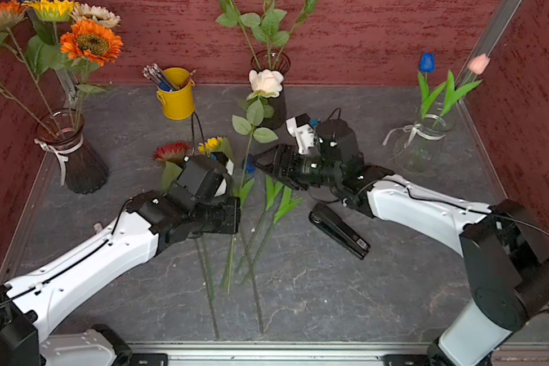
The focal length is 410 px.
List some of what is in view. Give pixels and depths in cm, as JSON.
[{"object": "pink tulip", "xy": [455, 92], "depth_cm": 92.0}, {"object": "orange gerbera flower", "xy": [7, 14], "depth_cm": 74.6}, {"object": "blue tulip in vase", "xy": [427, 60], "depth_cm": 88.2}, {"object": "cream gerbera flower", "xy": [83, 11], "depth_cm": 79.8}, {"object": "pens in cup", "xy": [152, 71], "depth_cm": 102.4}, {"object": "yellow pen cup", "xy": [179, 104], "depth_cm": 110.8}]
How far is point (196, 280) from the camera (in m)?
0.87
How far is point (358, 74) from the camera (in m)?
1.25
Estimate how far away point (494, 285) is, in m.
0.47
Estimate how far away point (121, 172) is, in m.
1.04
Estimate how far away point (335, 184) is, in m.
0.70
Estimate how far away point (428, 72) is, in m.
0.90
